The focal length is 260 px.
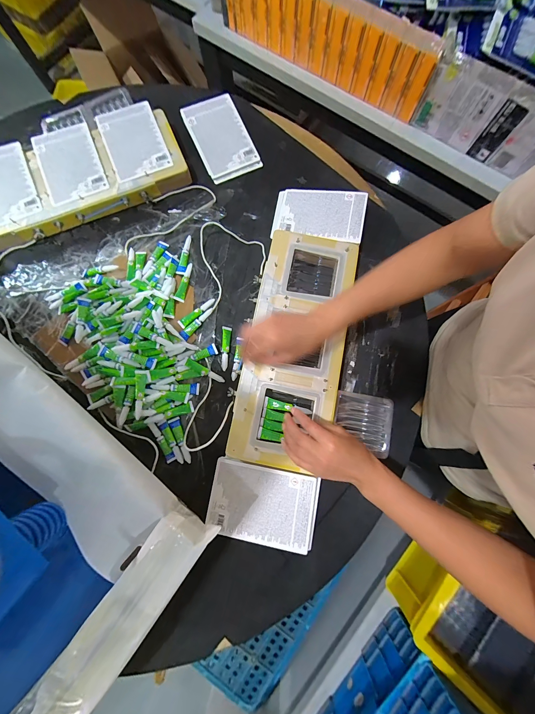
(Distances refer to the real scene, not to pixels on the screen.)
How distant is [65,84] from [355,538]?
2395 mm

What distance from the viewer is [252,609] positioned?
0.42 metres

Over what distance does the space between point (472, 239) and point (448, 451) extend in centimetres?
31.3

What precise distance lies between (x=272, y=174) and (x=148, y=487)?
0.64m

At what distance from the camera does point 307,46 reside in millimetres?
557

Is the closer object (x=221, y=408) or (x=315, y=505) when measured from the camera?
(x=315, y=505)

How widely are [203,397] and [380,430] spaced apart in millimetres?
327

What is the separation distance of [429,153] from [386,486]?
69.3 centimetres

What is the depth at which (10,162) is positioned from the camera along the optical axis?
511 mm

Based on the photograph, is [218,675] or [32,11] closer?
[218,675]

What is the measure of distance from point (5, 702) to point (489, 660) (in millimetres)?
747

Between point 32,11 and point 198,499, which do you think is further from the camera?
point 32,11

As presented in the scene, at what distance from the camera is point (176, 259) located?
518 mm

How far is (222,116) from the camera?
558 millimetres

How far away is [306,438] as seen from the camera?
1.181ft

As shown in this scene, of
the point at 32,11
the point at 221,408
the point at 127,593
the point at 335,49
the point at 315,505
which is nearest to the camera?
the point at 127,593

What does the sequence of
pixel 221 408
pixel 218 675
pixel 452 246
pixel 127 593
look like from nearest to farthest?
pixel 127 593
pixel 452 246
pixel 221 408
pixel 218 675

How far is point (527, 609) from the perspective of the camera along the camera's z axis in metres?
0.26

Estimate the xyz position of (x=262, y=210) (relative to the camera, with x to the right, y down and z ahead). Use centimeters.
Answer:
(-1.0, -31.5, 54.6)

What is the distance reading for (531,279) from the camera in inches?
8.36

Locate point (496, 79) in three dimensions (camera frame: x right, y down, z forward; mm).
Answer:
(412, -498, 451)

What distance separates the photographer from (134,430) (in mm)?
455

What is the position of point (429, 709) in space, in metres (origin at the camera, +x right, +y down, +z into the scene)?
(0.259, 0.562, 0.410)
